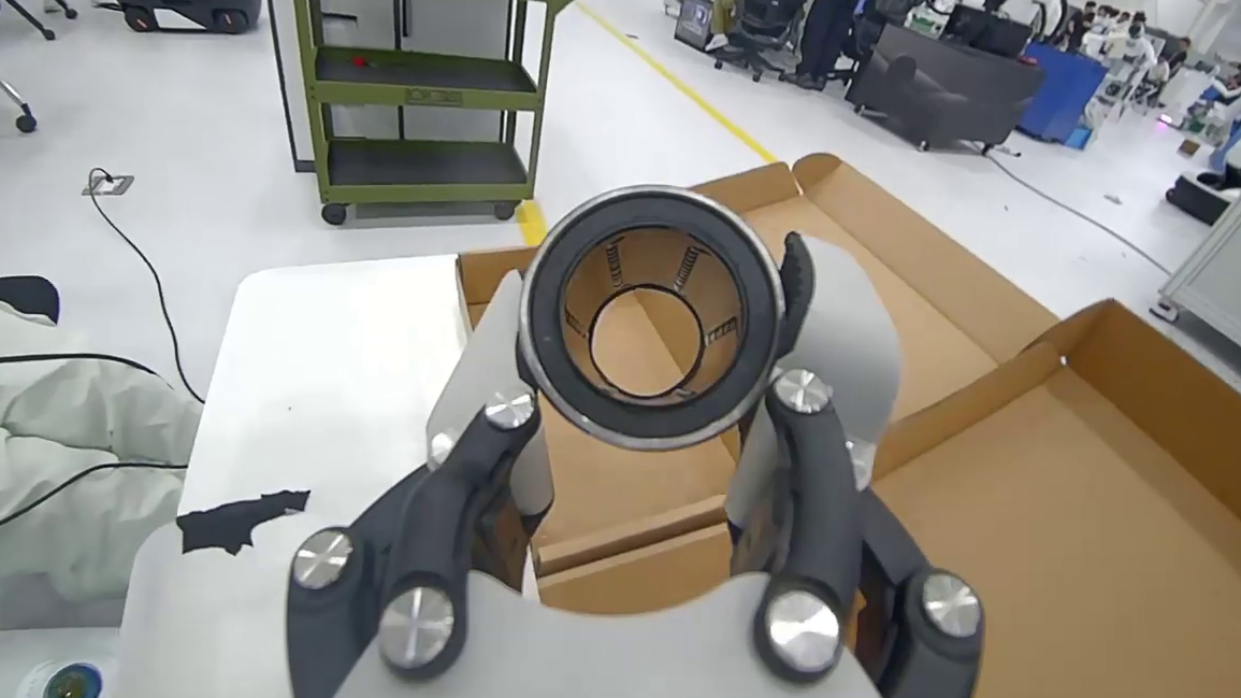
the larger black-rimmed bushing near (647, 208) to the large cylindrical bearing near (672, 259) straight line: 0.6 inches
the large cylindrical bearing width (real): 1.9 inches
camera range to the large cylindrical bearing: 4.3 inches
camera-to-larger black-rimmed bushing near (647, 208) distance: 3.9 inches
